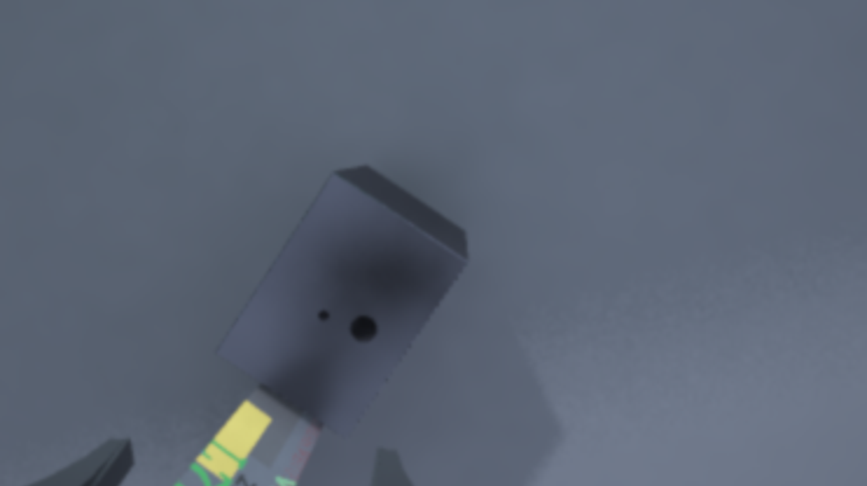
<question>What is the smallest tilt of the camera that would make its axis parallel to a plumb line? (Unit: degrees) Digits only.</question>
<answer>10</answer>
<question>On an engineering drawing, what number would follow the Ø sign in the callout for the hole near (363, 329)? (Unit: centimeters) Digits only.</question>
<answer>1</answer>
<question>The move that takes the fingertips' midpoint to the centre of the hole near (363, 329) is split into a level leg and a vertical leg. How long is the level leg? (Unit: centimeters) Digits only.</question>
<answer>1</answer>
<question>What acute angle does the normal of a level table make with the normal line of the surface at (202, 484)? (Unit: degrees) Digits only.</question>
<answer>90</answer>
